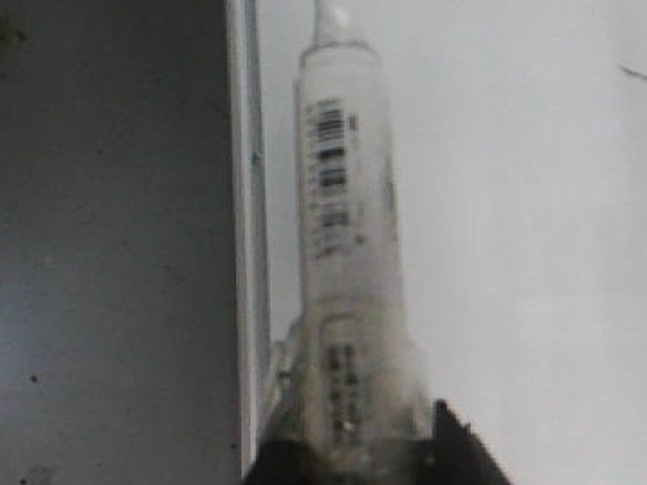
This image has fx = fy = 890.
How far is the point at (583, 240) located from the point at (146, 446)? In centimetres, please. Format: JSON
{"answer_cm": 80.4}

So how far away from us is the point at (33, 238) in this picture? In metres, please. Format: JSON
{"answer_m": 1.000}

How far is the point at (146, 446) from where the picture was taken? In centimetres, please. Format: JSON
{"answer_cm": 101.4}

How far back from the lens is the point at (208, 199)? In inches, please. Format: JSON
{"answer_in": 42.0}

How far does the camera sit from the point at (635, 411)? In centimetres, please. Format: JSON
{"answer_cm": 28.5}

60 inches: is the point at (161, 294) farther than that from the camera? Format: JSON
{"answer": false}

